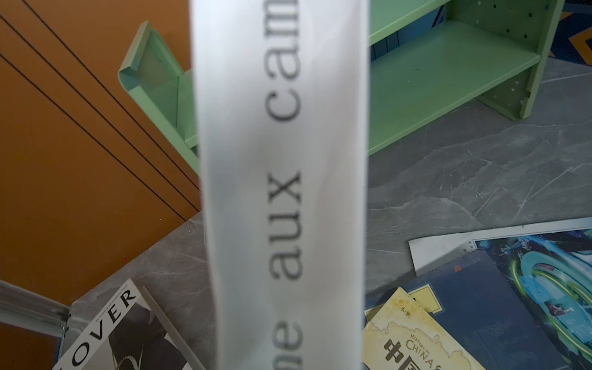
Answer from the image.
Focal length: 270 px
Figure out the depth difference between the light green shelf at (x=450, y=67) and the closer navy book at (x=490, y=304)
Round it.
11 cm

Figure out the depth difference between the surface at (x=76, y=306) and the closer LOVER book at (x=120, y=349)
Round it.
15 cm

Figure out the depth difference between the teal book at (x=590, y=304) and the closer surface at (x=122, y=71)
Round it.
7 cm

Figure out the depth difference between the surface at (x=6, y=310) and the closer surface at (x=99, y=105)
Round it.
9 cm

